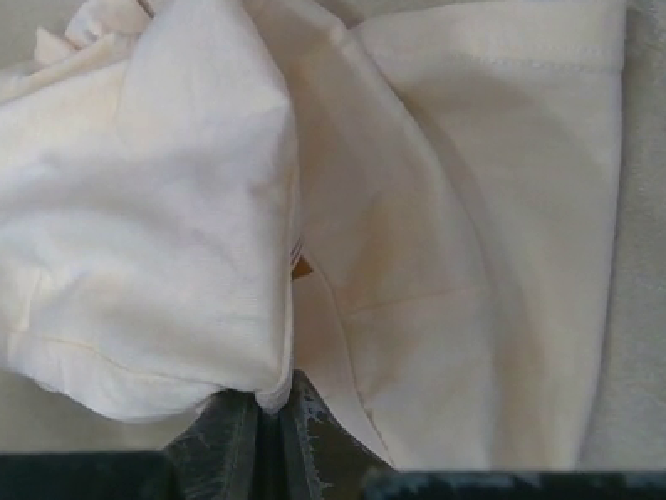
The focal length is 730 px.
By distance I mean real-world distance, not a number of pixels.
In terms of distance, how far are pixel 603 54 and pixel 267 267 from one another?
0.10 m

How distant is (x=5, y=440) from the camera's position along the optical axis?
0.31 m

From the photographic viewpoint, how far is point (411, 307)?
0.638ft

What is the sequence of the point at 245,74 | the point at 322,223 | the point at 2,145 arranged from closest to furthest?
the point at 245,74 < the point at 2,145 < the point at 322,223

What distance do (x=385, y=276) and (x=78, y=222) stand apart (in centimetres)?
8.0

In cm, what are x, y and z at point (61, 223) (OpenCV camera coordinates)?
(-6.0, -0.6, 15.7)

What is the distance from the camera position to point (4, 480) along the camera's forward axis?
34 millimetres

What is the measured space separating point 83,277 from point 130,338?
0.67 inches

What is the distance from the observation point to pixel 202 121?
5.70 inches

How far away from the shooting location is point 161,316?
0.481ft

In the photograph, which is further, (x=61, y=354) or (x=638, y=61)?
(x=638, y=61)

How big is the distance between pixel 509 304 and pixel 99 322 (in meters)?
0.11

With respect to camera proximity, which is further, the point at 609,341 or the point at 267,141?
the point at 609,341

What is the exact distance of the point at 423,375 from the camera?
0.636 feet

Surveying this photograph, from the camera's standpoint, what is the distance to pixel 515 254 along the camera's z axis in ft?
0.66

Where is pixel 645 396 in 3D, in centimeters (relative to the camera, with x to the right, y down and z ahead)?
(8.3, 3.9, 20.3)

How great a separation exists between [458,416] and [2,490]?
0.17 m

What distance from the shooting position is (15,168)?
16.4 cm

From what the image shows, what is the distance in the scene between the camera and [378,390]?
19.4cm

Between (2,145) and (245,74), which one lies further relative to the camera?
(2,145)

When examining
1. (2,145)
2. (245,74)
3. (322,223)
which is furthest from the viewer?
(322,223)

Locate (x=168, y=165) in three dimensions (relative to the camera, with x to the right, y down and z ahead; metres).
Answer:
(-0.034, -0.017, 0.147)

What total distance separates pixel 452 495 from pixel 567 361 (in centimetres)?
17.5
